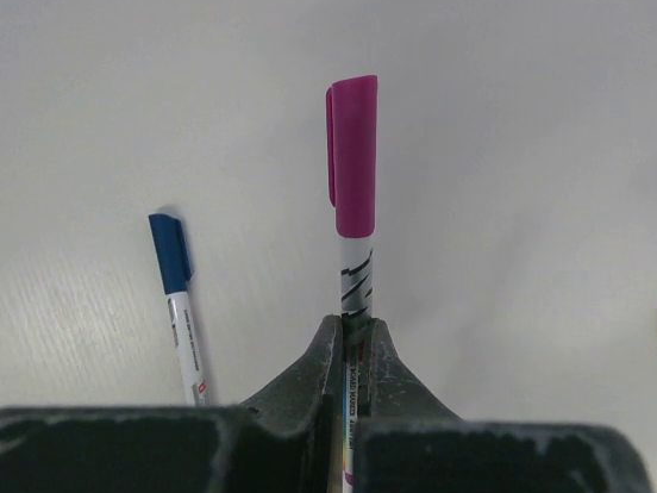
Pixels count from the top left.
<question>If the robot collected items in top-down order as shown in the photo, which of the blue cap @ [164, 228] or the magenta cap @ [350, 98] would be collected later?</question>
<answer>the blue cap</answer>
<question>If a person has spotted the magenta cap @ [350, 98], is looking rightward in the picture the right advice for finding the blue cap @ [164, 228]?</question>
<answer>no</answer>
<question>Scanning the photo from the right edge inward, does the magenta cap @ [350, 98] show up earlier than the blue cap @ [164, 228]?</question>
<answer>yes</answer>
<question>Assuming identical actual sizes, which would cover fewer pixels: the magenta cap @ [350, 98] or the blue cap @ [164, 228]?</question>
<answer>the blue cap</answer>
